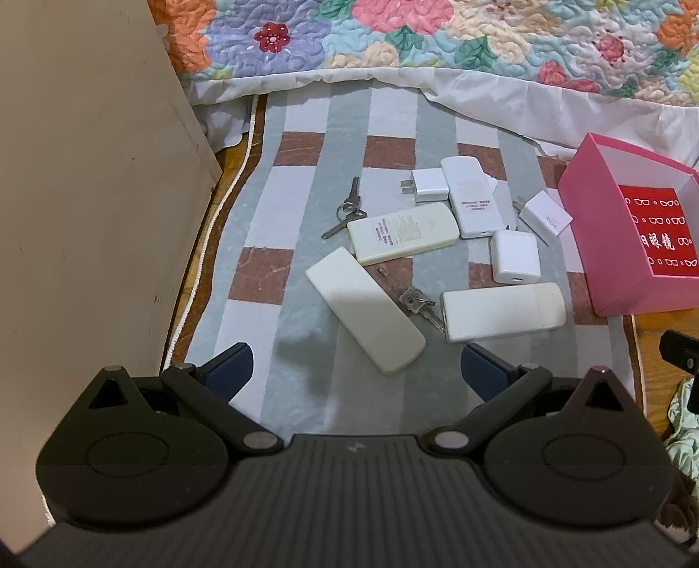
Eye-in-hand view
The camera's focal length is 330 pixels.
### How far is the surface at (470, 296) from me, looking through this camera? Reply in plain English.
Around 31.5 cm.

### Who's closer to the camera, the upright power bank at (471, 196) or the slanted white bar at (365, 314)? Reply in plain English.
It looks like the slanted white bar is nearer.

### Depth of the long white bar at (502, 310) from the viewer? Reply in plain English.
Around 30.6 cm.

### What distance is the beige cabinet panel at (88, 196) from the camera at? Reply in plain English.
The camera is 20.1 cm from the beige cabinet panel at (88, 196).

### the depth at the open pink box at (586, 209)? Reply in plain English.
About 32.7 cm from the camera.

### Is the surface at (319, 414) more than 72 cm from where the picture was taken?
no

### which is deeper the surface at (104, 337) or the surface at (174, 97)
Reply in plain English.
The surface at (174, 97) is further away.

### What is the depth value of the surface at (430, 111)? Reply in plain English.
It's about 45.1 cm away.

